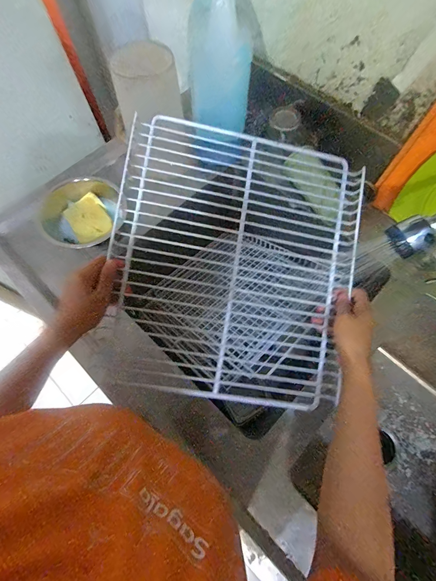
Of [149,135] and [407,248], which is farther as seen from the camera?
[149,135]

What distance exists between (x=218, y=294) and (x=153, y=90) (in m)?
0.412

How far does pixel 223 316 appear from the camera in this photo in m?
0.427

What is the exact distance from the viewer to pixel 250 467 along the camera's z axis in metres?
0.439

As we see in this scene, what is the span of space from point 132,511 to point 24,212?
0.605 meters

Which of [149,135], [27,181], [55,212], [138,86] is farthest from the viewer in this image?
[27,181]

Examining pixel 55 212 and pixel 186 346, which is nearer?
pixel 186 346

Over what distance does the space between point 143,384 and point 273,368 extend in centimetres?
20.2

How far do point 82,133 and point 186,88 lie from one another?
12.92 inches

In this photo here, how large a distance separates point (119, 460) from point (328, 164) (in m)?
0.517

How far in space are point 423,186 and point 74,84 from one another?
74.2 cm

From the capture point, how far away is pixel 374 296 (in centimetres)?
57.0

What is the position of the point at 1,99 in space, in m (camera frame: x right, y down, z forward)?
(-0.393, -0.346, 0.498)

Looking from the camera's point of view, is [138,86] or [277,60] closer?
[138,86]

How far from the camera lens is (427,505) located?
65.8cm

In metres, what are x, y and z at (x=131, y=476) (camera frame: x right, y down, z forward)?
(-0.080, 0.171, 0.253)

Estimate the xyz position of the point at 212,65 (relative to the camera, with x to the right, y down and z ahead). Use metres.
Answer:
(-0.009, -0.409, 0.500)

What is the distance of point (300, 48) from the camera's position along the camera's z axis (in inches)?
23.31

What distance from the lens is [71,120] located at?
0.647 m

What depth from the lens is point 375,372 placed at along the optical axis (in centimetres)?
81.2

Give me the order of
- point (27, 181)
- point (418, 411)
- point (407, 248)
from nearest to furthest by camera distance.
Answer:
1. point (407, 248)
2. point (27, 181)
3. point (418, 411)

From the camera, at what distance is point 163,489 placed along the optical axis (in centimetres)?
25.7

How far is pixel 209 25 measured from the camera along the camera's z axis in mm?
444
